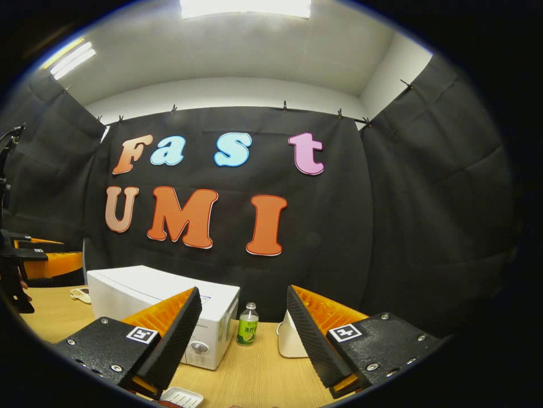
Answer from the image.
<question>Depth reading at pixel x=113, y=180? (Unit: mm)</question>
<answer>Its depth is about 794 mm.</answer>
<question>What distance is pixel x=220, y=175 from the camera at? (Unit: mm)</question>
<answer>816 mm from the camera.</answer>
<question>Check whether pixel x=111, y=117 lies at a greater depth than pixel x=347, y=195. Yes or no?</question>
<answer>Yes.</answer>
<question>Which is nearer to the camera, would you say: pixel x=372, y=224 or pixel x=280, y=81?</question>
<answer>Looks like pixel x=372, y=224.</answer>
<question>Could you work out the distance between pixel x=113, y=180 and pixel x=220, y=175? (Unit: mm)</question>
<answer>That's roughly 733 mm.</answer>
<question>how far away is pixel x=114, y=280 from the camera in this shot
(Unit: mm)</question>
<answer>I'd say 316 mm.</answer>
